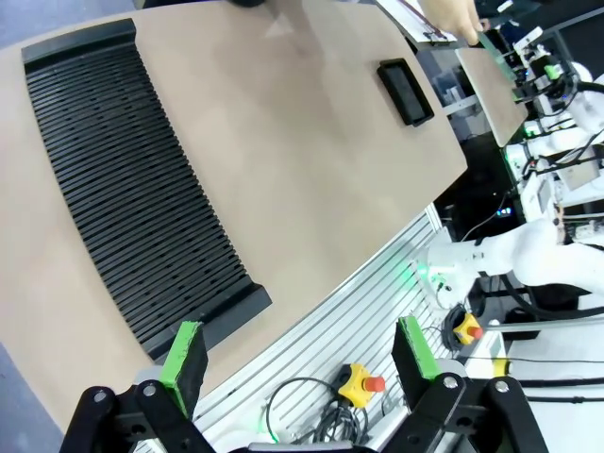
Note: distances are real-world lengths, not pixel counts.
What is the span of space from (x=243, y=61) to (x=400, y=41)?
23.97 inches

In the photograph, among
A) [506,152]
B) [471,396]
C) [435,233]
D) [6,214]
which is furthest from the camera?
[506,152]

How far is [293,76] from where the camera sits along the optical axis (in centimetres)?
63.1

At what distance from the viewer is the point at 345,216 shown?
25.37 inches

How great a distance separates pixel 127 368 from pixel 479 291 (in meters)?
2.912

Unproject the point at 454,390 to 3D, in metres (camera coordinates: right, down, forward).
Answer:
(0.046, 0.048, 0.088)

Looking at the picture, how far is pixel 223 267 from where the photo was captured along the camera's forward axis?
458mm

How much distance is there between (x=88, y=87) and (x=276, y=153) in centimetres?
32.5

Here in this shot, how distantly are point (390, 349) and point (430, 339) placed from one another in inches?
7.98

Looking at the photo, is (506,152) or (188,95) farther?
(506,152)

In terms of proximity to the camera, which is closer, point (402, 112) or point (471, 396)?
point (471, 396)

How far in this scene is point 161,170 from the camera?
432 mm

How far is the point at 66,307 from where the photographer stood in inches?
13.41

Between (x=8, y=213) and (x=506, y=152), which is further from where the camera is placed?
(x=506, y=152)

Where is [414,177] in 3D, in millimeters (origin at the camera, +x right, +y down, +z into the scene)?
(279, -133, 808)

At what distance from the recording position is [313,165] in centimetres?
61.9

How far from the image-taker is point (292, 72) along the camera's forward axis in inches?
24.77

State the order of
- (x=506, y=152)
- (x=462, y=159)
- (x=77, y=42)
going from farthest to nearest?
(x=506, y=152)
(x=462, y=159)
(x=77, y=42)

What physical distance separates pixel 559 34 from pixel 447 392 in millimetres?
4785

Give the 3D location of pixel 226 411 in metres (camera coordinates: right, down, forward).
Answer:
(-0.145, 0.345, 0.583)

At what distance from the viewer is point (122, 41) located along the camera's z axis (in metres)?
0.406

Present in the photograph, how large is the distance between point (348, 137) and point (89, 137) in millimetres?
495

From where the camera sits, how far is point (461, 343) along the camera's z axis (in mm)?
1090
